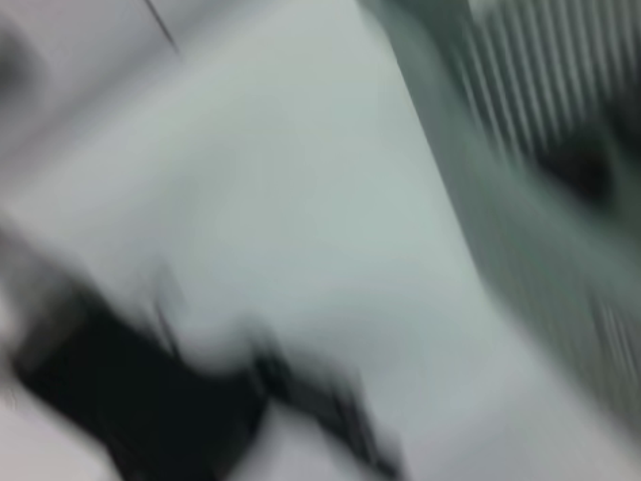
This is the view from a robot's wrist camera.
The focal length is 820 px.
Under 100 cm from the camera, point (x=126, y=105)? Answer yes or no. Yes
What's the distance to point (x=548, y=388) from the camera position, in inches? ~16.1 in
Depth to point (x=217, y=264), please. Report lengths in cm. ~52.4 cm
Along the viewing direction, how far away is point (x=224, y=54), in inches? ~24.8 in
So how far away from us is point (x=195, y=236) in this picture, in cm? ~54.3 cm
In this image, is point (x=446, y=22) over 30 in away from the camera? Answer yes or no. No
